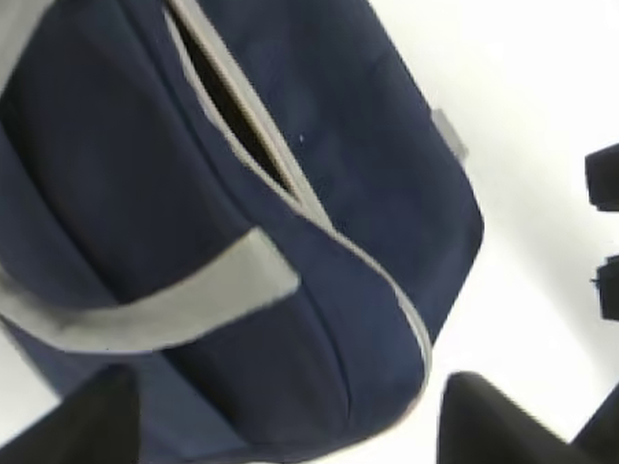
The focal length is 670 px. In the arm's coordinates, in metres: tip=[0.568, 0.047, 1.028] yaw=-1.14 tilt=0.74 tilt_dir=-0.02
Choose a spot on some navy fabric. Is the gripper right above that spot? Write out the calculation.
Navy fabric: at (96, 81)
Spot straight below the gripper: (105, 451)
Gap right in the image: about -0.037 m
Gap up in the image: about 0.094 m
Image right, in the arm's axes = (cos(yaw), sin(yaw)) = (cos(-1.14), sin(-1.14)) = (0.418, -0.909)
Image up, in the arm's axes = (-sin(yaw), cos(yaw)) = (0.909, 0.418)
Move = gap right * image right + gap up * image up = -0.037 * (0.418, -0.909) + 0.094 * (0.909, 0.418) = (0.070, 0.073) m
Goal = tip + move = (0.568, 0.047) + (0.070, 0.073) = (0.638, 0.120) m
Length of the move = sqrt(0.070^2 + 0.073^2) = 0.101 m
Lined up (within 0.02 m)? 0.101 >= 0.02, so no
